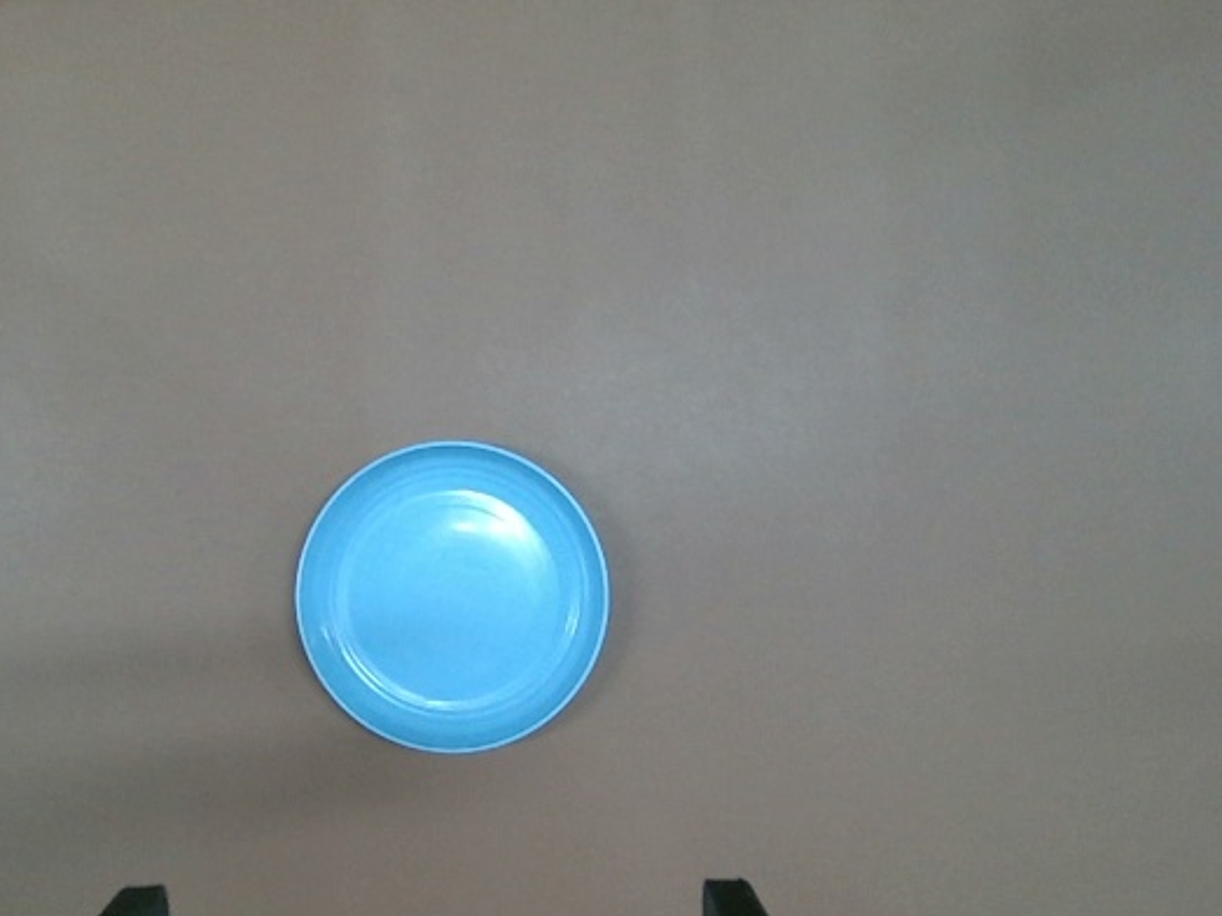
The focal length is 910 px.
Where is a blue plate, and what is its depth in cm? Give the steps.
Location: (452, 571)
Edges: (297, 597), (608, 597)
Apparent span = 608 - 297 = 311 px
Real span ≈ 19.7 cm
Distance from the camera = focal length * real span / apparent span = 910 * 19.7 / 311 = 57.6 cm
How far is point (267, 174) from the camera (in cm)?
57.8
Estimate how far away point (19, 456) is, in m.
0.590
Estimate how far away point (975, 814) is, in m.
0.602
